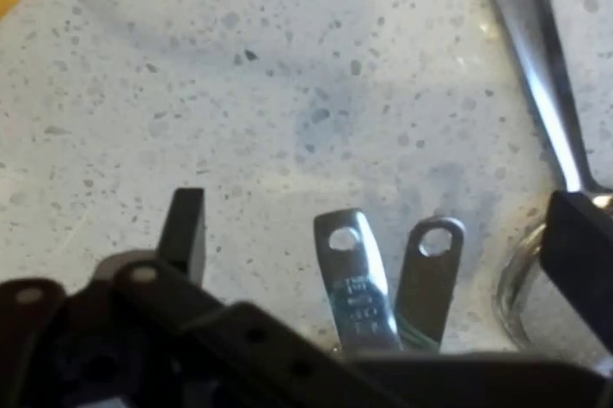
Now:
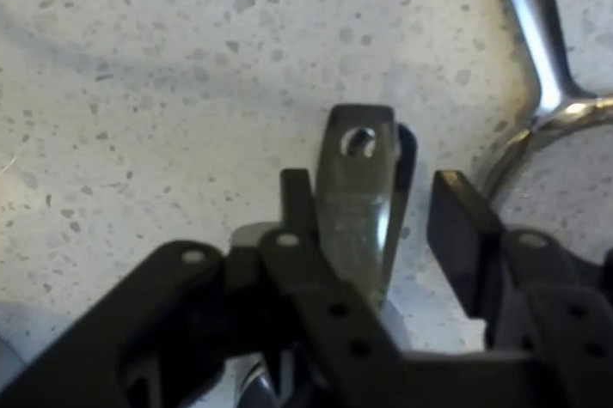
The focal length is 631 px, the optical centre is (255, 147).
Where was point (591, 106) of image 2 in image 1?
[608, 199]
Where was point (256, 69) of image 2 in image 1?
[328, 166]
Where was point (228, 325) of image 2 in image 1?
on the gripper
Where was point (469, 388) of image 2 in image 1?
on the gripper
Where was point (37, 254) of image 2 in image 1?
hidden
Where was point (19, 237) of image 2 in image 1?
hidden
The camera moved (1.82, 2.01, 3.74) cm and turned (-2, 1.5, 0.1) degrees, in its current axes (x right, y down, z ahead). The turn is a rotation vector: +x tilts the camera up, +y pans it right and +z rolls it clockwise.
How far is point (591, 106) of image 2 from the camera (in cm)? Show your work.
In image 1: (608, 199)
Lens distortion: small
With the camera's turn undone = (608, 199) rotated by (2, -1.5, -0.1) degrees = (586, 176)
Disparity in y = 176 − 106 = 70 px
Pixels from centre = 176 − 147 = 29 px
Depth = (focal length × move down − pixels from centre × move ahead) ÷ disparity = (631 × 2.01 − 29 × 3.74) ÷ 70 = (1268.31 − 108.46) ÷ 70 = 1159.85 ÷ 70 = 16.6 cm
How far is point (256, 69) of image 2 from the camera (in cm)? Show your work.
In image 1: (328, 166)
Lens distortion: small
With the camera's turn undone = (328, 166) rotated by (2, -1.5, -0.1) degrees = (311, 144)
Disparity in y = 144 − 69 = 75 px
Pixels from centre = 144 − 147 = -3 px
Depth = (focal length × move down − pixels from centre × move ahead) ÷ disparity = (631 × 2.01 − (-3) × 3.74) ÷ 75 = (1268.31 − (-11.22)) ÷ 75 = 1279.53 ÷ 75 = 17.1 cm
